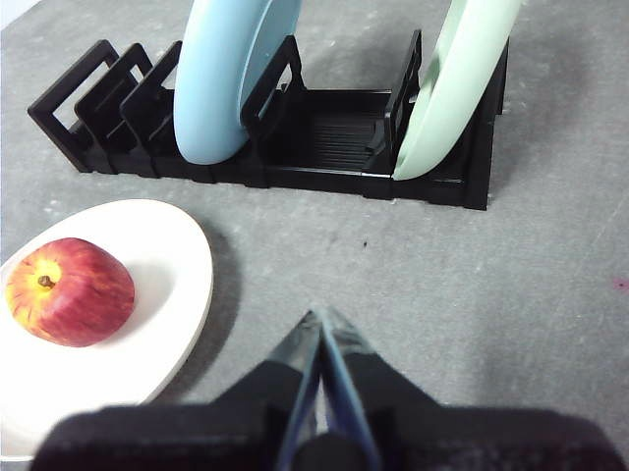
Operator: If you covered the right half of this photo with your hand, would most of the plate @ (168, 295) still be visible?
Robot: Yes
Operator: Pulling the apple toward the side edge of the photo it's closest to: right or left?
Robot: Left
